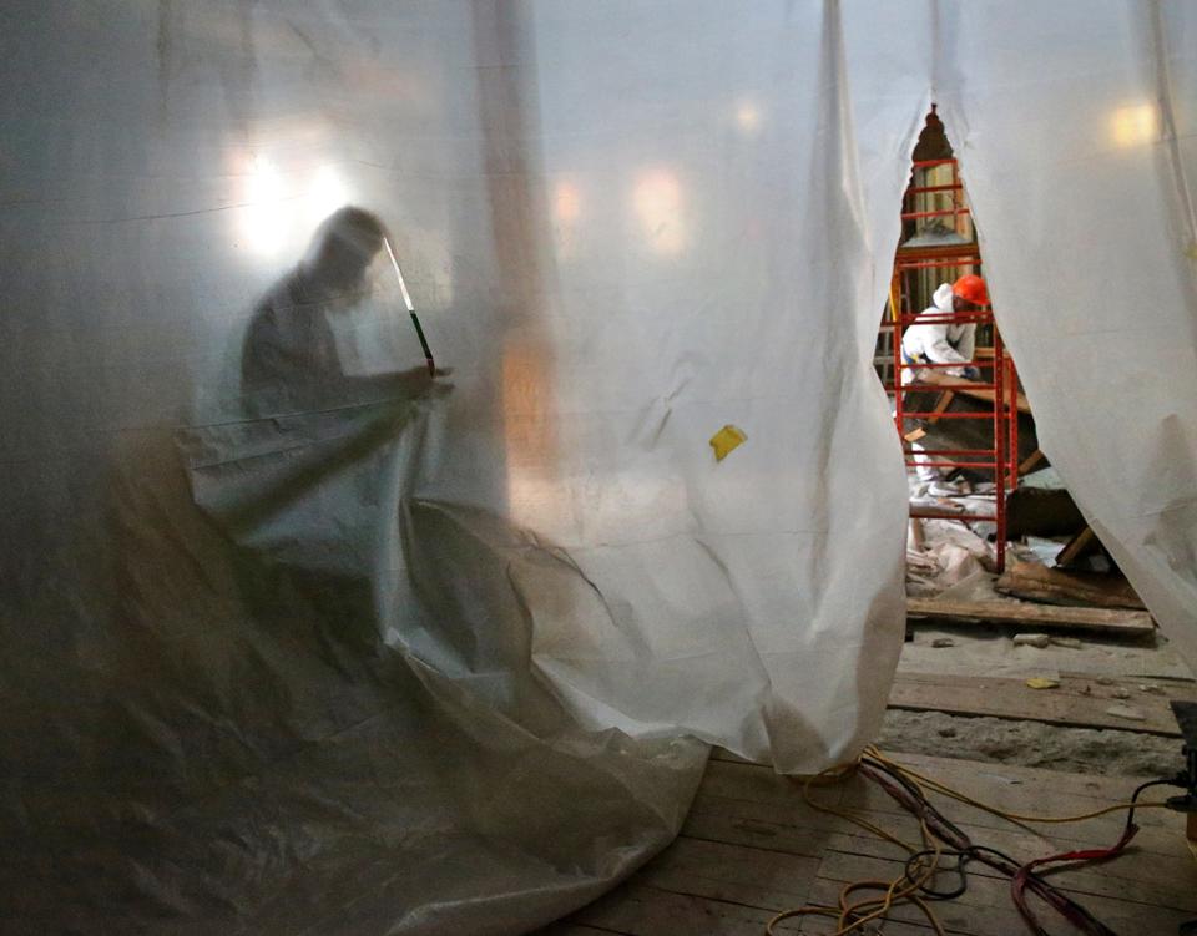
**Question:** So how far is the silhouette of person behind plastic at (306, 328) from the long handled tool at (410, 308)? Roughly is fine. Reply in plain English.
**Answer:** It comes to 0.4 m.

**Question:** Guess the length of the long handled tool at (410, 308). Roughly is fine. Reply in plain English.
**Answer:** Maybe 0.5 m.

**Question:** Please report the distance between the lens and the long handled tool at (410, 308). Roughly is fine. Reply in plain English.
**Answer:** 4.4 m or so.

